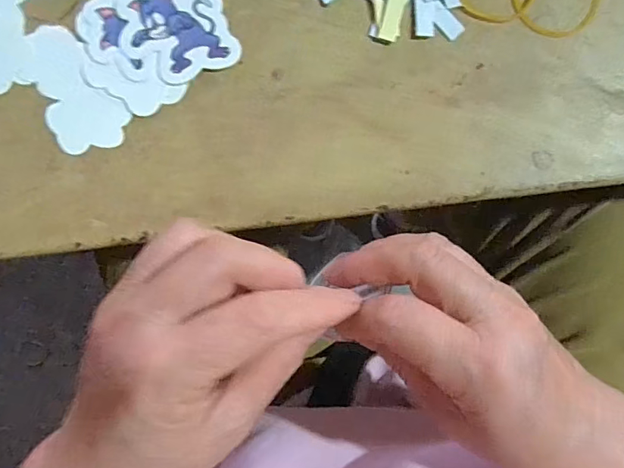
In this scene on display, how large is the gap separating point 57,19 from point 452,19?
21.2 cm

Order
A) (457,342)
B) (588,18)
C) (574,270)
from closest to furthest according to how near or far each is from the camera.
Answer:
1. (457,342)
2. (588,18)
3. (574,270)

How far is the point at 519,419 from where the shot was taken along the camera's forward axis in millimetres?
177

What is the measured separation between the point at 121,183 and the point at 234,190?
60 mm

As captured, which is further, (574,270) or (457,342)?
(574,270)

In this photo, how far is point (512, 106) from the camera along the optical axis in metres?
0.260

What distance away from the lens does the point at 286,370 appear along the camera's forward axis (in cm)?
20.3

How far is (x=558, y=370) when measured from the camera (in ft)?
0.622

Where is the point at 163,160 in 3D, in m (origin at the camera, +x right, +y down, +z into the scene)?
(-0.078, -0.039, 0.266)

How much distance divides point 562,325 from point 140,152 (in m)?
0.349

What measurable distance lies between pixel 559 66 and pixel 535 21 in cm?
2.9

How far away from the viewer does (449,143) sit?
261mm

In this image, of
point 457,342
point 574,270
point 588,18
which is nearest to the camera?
point 457,342

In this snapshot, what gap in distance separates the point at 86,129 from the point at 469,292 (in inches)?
8.44

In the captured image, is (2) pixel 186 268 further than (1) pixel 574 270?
No

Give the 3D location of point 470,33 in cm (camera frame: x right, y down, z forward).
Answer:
(9.0, -11.3, 26.0)

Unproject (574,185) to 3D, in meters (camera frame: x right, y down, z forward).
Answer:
(0.151, -0.028, 0.258)

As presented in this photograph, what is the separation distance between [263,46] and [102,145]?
0.101 meters

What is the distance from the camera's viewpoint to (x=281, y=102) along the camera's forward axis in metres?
0.264

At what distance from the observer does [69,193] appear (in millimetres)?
267

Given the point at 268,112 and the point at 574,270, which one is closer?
the point at 268,112

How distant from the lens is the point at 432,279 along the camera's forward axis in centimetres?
18.9

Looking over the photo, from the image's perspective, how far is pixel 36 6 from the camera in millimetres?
267
